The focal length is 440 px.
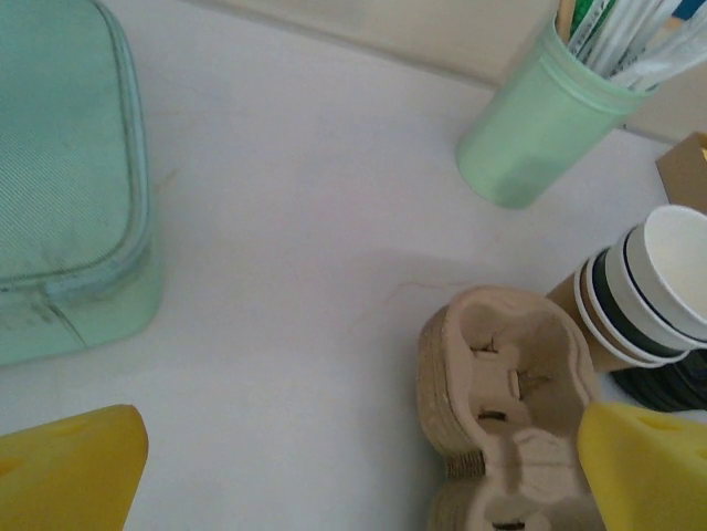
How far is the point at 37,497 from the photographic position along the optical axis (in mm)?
65

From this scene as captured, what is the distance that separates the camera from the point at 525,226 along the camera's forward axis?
44.9 cm

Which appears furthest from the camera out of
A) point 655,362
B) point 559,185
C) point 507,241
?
point 559,185

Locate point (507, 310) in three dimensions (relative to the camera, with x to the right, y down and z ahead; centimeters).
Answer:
(10.1, 3.0, 28.5)

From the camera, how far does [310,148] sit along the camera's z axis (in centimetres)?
40.9

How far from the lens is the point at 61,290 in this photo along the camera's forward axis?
206 millimetres

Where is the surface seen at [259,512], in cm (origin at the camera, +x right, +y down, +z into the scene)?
(-5.8, 15.0, 26.2)

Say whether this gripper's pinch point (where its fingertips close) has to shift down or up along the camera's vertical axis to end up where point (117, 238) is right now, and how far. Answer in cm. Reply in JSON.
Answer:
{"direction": "up", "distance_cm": 4.8}

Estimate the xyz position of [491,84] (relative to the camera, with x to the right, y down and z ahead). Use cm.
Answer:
(17.9, -23.6, 56.6)

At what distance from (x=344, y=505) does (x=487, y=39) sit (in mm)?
531

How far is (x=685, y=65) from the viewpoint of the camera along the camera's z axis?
30.0cm

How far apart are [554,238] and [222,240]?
0.333m

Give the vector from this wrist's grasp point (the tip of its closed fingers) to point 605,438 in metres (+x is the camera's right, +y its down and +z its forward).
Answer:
(0.048, -0.001, -0.009)

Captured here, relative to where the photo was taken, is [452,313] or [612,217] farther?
[612,217]

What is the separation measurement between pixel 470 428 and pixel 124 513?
0.630 feet

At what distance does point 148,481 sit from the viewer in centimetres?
25.2

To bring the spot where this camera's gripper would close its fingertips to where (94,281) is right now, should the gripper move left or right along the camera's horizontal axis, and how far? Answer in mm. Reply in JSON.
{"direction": "left", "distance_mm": 130}

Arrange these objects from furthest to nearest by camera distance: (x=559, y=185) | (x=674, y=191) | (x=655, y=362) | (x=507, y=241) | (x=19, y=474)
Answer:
(x=674, y=191) → (x=559, y=185) → (x=507, y=241) → (x=655, y=362) → (x=19, y=474)

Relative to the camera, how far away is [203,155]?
36.9cm

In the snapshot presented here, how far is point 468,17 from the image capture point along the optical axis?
19.98 inches

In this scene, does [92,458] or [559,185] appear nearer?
[92,458]

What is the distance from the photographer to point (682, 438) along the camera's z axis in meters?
0.072

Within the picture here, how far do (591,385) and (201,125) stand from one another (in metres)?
0.365

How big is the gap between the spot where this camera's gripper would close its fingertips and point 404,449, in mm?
235

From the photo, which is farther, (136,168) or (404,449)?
(404,449)

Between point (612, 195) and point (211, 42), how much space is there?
48.5 centimetres

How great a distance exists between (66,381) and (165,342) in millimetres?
59
